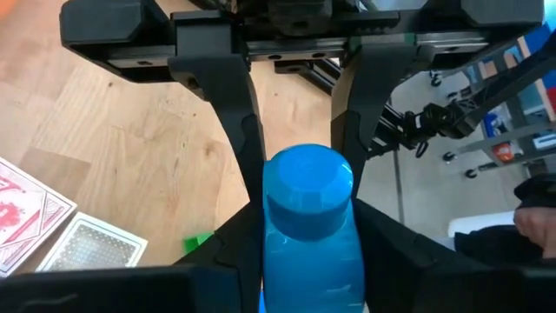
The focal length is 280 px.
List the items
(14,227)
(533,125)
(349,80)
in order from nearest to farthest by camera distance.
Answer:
(349,80)
(14,227)
(533,125)

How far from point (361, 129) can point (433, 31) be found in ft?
0.172

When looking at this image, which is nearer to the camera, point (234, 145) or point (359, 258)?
point (359, 258)

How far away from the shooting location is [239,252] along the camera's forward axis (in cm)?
6.5

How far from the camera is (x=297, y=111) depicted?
50.0 centimetres

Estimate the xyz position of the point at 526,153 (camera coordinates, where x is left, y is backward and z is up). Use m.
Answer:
(-2.674, -3.027, 0.064)

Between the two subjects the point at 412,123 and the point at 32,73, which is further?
the point at 412,123

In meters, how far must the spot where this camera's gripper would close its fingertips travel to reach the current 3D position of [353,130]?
0.041

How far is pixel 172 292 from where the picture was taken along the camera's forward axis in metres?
0.035

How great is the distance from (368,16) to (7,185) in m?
0.281

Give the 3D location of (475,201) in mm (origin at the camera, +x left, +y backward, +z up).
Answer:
(-2354, -3359, -506)

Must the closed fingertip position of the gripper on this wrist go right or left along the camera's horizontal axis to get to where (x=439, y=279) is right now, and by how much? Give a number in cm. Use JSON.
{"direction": "right", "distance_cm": 1.9}

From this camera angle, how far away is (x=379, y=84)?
0.383 ft

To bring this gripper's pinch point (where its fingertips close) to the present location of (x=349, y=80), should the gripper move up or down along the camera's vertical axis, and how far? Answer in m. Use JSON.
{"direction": "up", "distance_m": 0.053}

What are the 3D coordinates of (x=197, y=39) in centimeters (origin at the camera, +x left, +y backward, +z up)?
(3.4, -11.3, 4.8)

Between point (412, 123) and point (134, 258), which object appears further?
point (412, 123)

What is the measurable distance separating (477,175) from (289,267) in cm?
435.9

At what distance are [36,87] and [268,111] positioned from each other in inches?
11.16

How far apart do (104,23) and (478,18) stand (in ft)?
0.467

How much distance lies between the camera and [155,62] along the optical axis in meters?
0.132

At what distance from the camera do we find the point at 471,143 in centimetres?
329.1

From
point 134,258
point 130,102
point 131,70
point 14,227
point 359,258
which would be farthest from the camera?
point 130,102

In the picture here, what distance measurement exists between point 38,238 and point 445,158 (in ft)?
11.884

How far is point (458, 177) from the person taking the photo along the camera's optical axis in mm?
3250

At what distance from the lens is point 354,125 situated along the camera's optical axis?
0.123 meters

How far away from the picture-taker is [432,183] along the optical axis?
9.142 feet

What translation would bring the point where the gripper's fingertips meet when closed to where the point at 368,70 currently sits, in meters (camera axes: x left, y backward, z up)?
(-0.026, -0.005, 0.055)
